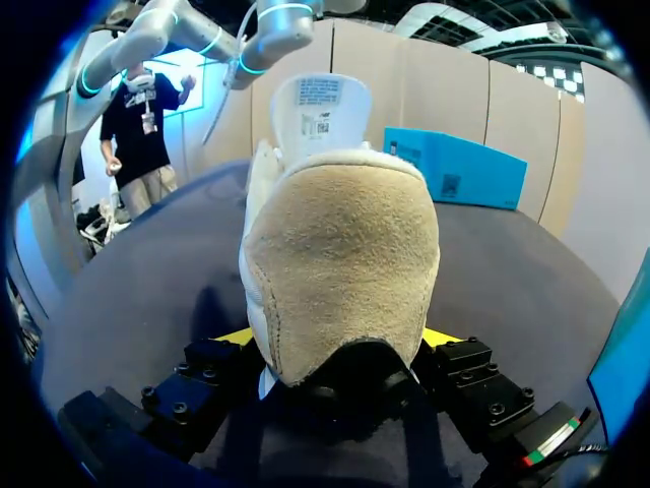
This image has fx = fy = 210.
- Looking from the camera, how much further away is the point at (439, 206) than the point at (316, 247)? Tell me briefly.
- Around 31.4 cm deeper.
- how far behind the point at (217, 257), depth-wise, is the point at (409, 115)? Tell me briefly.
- Roughly 128.8 cm.
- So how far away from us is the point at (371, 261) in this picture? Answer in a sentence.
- It's about 6.7 cm away.
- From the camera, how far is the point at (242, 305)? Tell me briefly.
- About 15.7 cm from the camera.
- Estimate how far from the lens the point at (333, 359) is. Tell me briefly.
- Depth: 6.7 cm.
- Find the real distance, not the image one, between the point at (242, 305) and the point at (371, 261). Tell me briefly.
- roughly 13.3 cm
